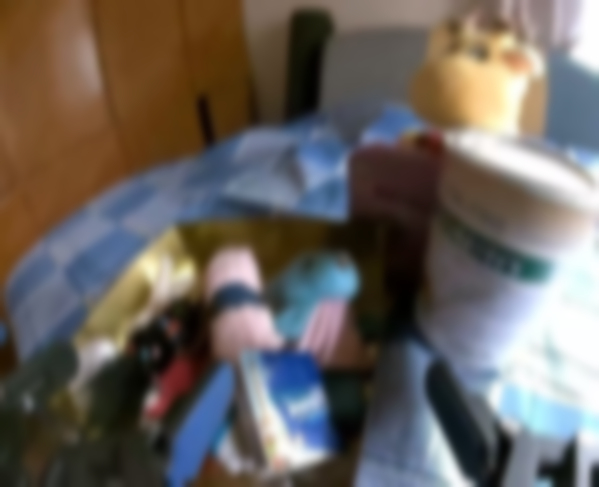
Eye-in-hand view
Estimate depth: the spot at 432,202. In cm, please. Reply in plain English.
The camera is 24.5 cm from the spot at 432,202.
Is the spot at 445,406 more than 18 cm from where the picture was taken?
no
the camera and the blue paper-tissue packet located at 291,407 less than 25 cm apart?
yes
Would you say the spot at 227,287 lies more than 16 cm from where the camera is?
yes
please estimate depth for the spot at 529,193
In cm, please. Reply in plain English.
Roughly 12.2 cm from the viewpoint.
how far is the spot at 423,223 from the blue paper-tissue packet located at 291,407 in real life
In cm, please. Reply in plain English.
Approximately 19.5 cm.
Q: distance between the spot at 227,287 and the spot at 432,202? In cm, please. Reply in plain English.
Best guess: 19.0 cm.
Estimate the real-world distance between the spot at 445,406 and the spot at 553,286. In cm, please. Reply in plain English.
Around 13.5 cm.
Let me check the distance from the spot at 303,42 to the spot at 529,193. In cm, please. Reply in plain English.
Best guess: 116.4 cm.
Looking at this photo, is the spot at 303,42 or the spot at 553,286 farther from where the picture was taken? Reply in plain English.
The spot at 303,42, by depth.
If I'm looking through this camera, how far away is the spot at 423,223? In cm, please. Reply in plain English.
It's about 25.9 cm away.
